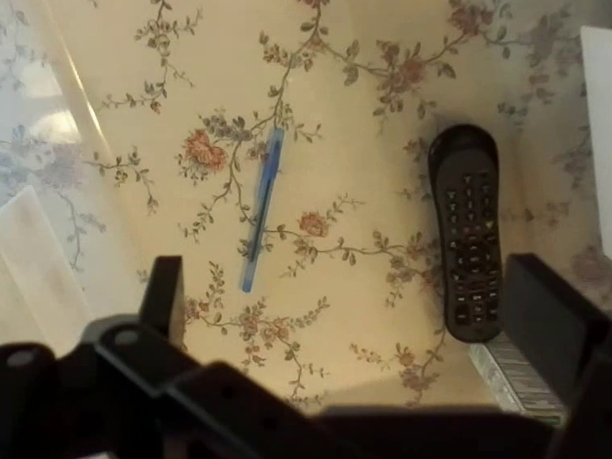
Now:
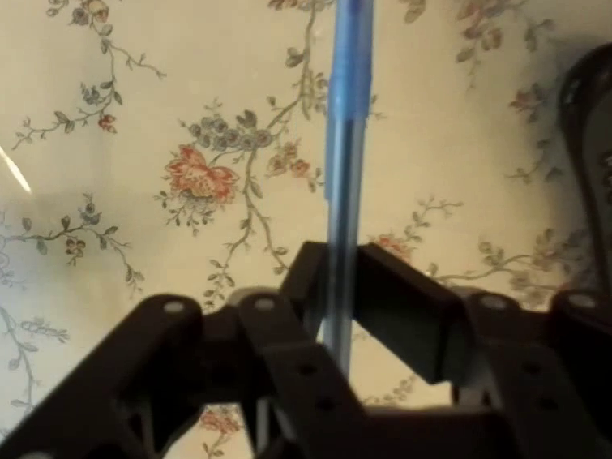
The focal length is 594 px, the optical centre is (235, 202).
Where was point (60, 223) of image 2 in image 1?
[115, 160]
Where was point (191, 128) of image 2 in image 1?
[204, 120]
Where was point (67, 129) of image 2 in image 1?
[131, 105]
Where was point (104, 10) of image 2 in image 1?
[167, 42]
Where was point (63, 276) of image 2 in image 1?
[110, 192]
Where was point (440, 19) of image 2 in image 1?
[366, 87]
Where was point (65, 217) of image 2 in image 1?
[119, 157]
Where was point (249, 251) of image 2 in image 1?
[226, 203]
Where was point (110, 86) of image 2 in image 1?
[161, 85]
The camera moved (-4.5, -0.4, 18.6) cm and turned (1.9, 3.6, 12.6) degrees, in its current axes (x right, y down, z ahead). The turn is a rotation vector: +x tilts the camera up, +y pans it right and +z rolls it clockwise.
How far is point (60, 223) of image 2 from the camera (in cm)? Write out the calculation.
In image 1: (115, 160)
Lens distortion: small
With the camera's turn undone = (115, 160) rotated by (-1.9, -3.6, -12.6) degrees = (72, 211)
Parallax in x = 72 - 60 = 12 px
Pixels from centre = 72 - 235 = -163 px
Depth = (focal length × move right - pixels from centre × move ahead) / parallax = (594 × (-4.5) - (-163) × 18.6) / 12 = (-2673 - (-3031.8)) / 12 = 358.8 / 12 = 29.9 cm
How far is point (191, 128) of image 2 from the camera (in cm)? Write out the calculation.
In image 1: (204, 120)
Lens distortion: small
With the camera's turn undone = (204, 120) rotated by (-1.9, -3.6, -12.6) degrees = (152, 152)
Parallax in x = 152 - 191 = -39 px
Pixels from centre = 152 - 235 = -83 px
Depth = (focal length × move right - pixels from centre × move ahead) / parallax = (594 × (-4.5) - (-83) × 18.6) / (-39) = (-2673 - (-1543.8)) / (-39) = -1129.2 / (-39) = 29.0 cm
